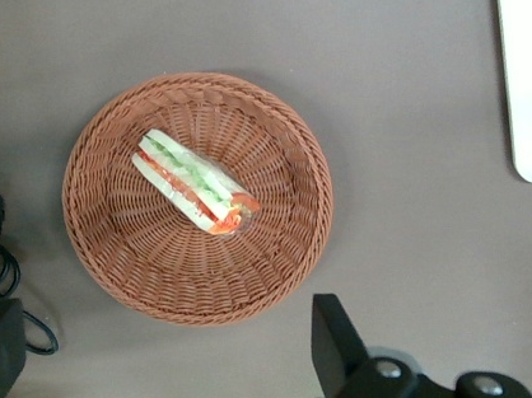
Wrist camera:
<question>how wide would u say the basket is
(1) 55.0 centimeters
(2) 29.3 centimeters
(3) 15.6 centimeters</question>
<answer>(2)</answer>
<question>how wide would u say the sandwich is
(1) 5.4 centimeters
(2) 9.2 centimeters</question>
<answer>(1)</answer>
<question>what depth is the sandwich at
(1) 23.5 centimeters
(2) 48.4 centimeters</question>
<answer>(2)</answer>
<question>depth of the basket
(1) 57.6 centimeters
(2) 122.0 centimeters
(3) 546.3 centimeters
(4) 258.2 centimeters</question>
<answer>(1)</answer>
